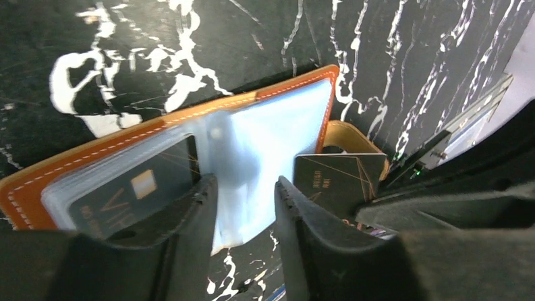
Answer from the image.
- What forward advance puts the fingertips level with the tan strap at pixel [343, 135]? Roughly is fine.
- Looks like 4 centimeters.
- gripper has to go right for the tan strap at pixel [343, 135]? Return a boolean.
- true
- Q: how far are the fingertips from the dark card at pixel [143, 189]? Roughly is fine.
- It measures 5 centimeters.
